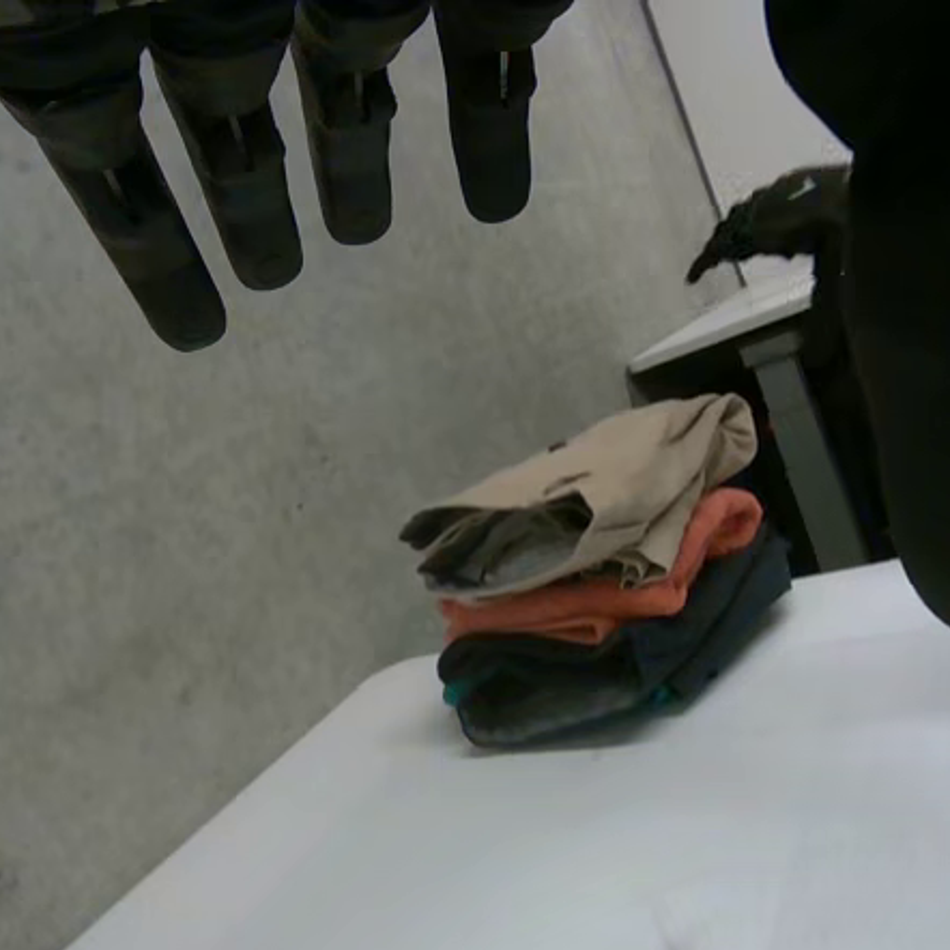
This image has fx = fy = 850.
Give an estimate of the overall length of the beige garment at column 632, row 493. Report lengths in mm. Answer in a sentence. The longest side of the beige garment at column 632, row 493 is approximately 278 millimeters.
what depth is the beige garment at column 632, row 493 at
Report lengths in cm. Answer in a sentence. Relative to the camera, the beige garment at column 632, row 493 sits at a depth of 52.8 centimeters.
